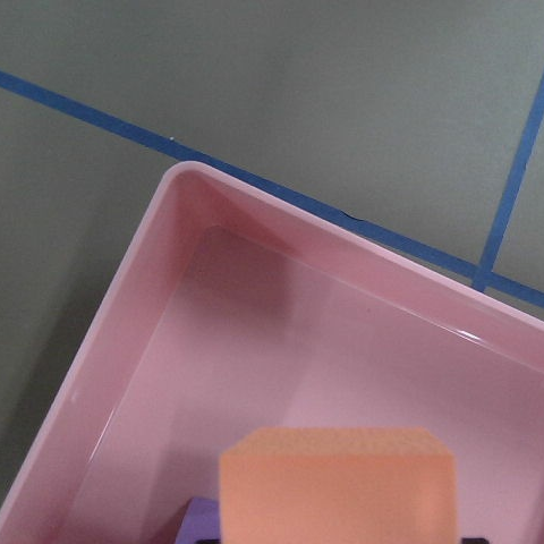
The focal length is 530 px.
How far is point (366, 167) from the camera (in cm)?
35.6
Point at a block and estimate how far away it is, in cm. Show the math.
Location: (296, 486)
Opposite edges: (220, 485), (455, 485)
Span in the image = 455 − 220 = 235 px
Physical span ≈ 5.1 cm
Distance = focal length × physical span / span in the image = 530 × 5.1 / 235 = 11.5 cm
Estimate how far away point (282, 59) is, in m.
0.356
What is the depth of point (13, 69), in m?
0.342
